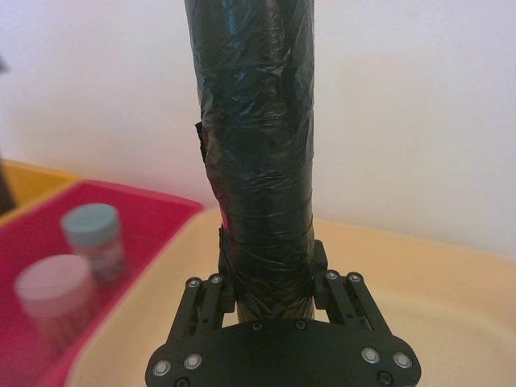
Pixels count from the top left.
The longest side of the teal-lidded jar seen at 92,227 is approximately 8.5 cm.
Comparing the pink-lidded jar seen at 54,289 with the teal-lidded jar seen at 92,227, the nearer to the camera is the pink-lidded jar.
